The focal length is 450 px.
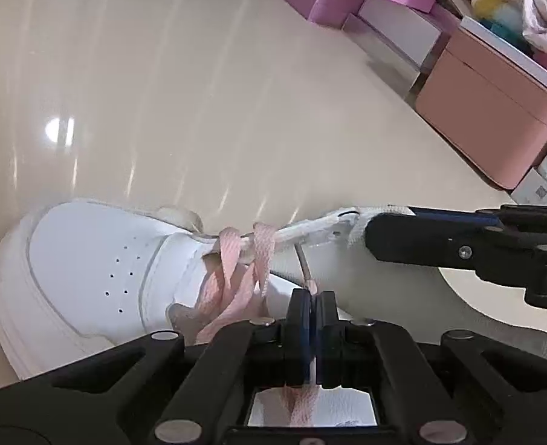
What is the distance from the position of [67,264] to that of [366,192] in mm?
270

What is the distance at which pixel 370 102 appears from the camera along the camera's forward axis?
0.52 metres

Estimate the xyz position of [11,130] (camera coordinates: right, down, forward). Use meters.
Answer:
(-0.176, -0.057, 0.258)

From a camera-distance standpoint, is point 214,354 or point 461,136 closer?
point 214,354

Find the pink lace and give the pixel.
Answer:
[239, 278]

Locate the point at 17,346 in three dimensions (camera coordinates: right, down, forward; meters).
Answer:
(-0.088, 0.043, 0.132)

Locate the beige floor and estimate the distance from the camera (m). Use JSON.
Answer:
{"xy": [58, 66], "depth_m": 0.327}

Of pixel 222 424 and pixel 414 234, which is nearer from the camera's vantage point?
pixel 222 424

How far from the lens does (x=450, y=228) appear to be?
0.488 ft

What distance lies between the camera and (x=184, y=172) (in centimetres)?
29.9

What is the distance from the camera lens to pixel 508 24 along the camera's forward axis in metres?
0.48

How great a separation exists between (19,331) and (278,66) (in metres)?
0.42

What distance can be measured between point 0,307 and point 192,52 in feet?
1.18

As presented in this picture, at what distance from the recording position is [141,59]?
385 mm

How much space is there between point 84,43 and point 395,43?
46.9 cm

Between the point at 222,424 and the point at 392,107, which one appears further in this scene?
the point at 392,107

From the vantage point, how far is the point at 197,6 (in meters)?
0.54

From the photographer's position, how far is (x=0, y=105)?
0.27 metres

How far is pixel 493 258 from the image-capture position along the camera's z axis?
0.452ft
